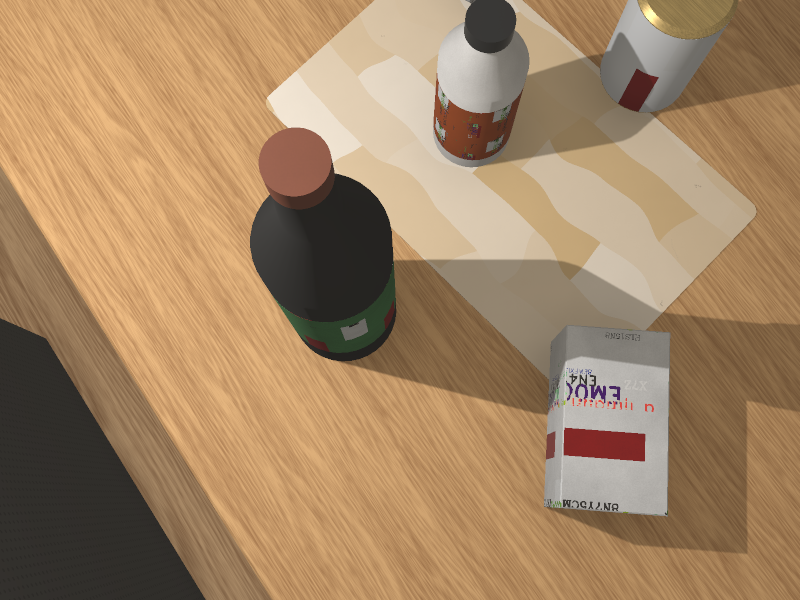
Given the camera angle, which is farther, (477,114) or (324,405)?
(324,405)

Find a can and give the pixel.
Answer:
[660,49]

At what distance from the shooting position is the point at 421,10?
0.716 m

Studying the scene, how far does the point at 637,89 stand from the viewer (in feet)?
2.164

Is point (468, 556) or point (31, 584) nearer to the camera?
point (468, 556)

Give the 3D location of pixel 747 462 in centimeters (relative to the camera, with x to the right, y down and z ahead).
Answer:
(24.5, 11.5, 64.0)

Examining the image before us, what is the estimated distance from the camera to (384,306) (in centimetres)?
55.3

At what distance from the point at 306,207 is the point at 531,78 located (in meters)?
0.373

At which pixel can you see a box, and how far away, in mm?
[608, 421], 577 mm

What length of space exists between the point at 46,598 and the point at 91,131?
0.506m

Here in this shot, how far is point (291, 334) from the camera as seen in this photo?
66.2 centimetres

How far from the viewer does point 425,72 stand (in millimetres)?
705

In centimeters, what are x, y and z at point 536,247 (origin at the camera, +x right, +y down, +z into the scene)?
(10.1, -3.9, 67.4)

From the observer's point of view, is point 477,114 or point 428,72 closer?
point 477,114

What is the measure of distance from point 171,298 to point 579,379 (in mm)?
301

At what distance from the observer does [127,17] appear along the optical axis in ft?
2.355

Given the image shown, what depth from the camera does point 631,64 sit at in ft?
2.090

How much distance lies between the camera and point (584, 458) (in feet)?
1.878
